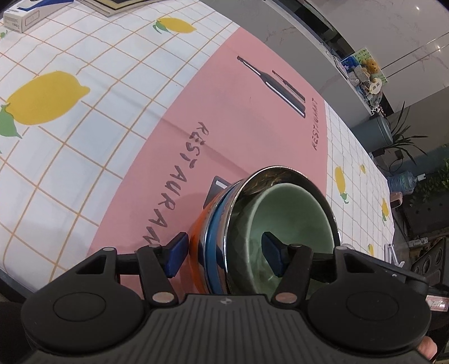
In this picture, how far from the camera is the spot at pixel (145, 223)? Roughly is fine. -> Around 18 centimetres
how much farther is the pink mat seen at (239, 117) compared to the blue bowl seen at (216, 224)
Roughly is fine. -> Around 16 centimetres
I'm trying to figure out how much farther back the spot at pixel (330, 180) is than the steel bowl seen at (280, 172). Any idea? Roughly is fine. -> Around 23 centimetres
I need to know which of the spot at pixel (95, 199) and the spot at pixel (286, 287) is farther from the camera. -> The spot at pixel (95, 199)
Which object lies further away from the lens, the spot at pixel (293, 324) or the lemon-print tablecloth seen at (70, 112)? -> The lemon-print tablecloth seen at (70, 112)
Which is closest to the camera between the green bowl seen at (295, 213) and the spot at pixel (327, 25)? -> The green bowl seen at (295, 213)
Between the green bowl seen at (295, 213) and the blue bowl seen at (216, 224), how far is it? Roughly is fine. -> Around 8 centimetres
